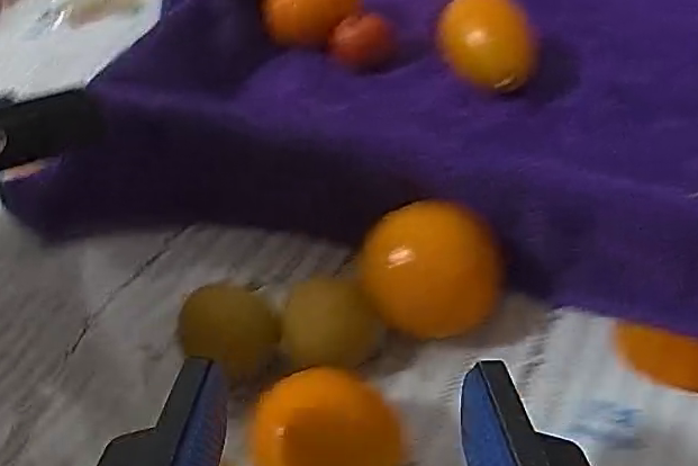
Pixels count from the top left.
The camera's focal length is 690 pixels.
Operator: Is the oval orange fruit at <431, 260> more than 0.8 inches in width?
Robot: yes
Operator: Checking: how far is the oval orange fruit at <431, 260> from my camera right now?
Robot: Looks like 0.163 meters.
